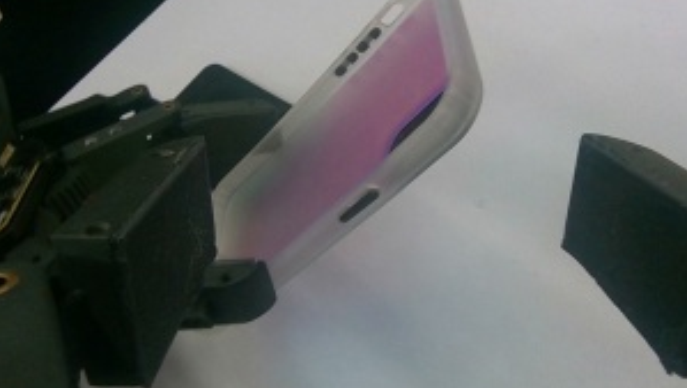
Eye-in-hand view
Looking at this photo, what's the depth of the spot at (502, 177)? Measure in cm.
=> It's roughly 25.9 centimetres from the lens.
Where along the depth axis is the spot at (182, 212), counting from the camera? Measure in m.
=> Somewhere near 0.088 metres.
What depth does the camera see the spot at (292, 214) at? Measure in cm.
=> Looks like 17.7 centimetres.
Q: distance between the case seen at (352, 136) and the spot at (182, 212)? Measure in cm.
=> Roughly 7.7 centimetres.
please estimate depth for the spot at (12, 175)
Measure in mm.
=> I'd say 181 millimetres.
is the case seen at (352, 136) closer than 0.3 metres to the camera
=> Yes
